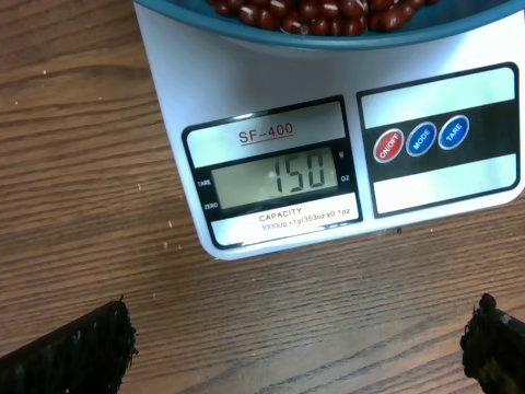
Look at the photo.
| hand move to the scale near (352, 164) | Right: 1 inch, up: 1 inch, forward: 3 inches |
